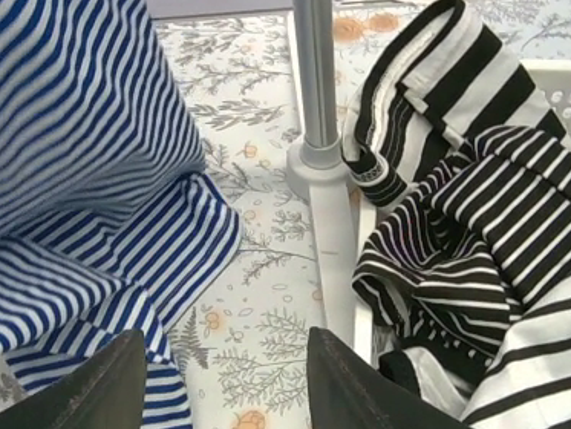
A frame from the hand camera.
Depth to the spot at (374, 16), please. Report lengths in cm. Return JSON. -> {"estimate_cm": 62.2}
As seen in the photo, which lies farther from the camera: the spot at (446, 258) or the spot at (135, 368)? Return JSON. -> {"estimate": "spot at (446, 258)"}
What's the depth to the spot at (383, 115)? Report lengths in cm. Return JSON. -> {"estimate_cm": 40.1}
Report the depth value at the spot at (456, 120). Report lengths in cm. Return JSON. -> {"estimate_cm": 42.4}
How much distance separates the camera from the spot at (326, 45)? Report lengths in cm. Return JSON. -> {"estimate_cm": 38.6}
Is the spot at (331, 261) more than 20 centimetres from where the picture was taken? Return JSON. -> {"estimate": true}
